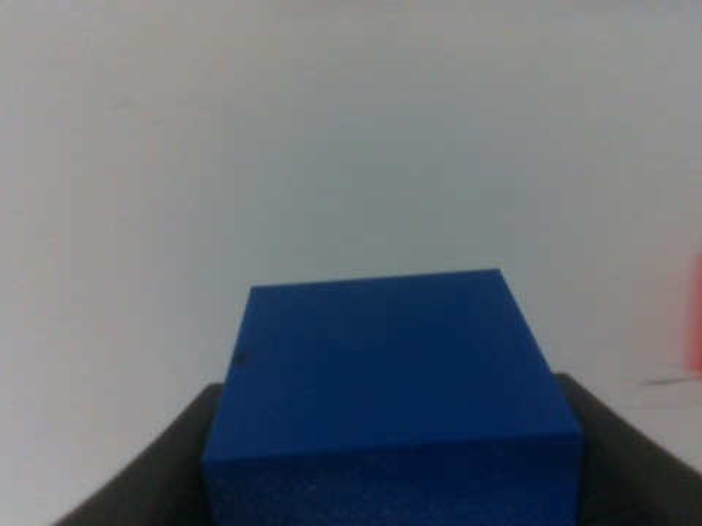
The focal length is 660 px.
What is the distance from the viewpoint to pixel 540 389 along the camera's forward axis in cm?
10.3

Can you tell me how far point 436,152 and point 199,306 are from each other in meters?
0.109

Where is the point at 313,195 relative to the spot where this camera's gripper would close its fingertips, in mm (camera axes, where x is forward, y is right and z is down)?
(134, -23, -55)

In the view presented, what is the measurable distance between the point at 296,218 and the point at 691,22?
166mm

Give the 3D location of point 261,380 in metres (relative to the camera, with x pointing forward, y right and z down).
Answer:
(0.105, -0.014, 0.019)

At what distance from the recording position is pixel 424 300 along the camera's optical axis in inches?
5.06

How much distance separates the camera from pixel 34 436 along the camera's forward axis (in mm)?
267

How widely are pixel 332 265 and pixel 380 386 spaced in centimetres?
16.0

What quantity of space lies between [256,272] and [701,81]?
18.5 cm

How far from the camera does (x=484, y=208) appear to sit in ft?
0.838

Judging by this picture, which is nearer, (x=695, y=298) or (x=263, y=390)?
(x=263, y=390)

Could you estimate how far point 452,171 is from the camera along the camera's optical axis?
252 millimetres

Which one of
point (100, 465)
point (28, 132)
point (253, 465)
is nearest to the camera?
point (253, 465)

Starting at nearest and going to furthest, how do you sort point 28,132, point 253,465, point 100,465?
point 253,465 → point 28,132 → point 100,465

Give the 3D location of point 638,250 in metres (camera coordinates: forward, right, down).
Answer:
(0.260, 0.115, -0.005)

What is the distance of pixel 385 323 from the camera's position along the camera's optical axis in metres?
0.118

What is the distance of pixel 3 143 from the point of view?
9.67 inches

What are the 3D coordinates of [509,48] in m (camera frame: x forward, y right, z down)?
(0.244, 0.059, -0.079)

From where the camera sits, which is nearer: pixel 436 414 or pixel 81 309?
pixel 436 414

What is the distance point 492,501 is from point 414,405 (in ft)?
0.055

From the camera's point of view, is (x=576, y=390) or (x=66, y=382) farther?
(x=66, y=382)

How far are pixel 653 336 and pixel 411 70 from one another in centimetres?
14.5

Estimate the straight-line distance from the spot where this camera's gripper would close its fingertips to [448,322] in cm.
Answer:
2.0

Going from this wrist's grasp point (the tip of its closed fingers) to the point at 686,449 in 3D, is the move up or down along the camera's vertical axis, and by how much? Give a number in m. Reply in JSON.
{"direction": "down", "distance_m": 0.051}

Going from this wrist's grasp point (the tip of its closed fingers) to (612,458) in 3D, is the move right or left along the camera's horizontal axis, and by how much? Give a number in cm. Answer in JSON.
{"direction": "right", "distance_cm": 2.5}

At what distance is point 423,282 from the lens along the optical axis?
0.140 m

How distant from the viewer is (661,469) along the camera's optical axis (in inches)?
3.22
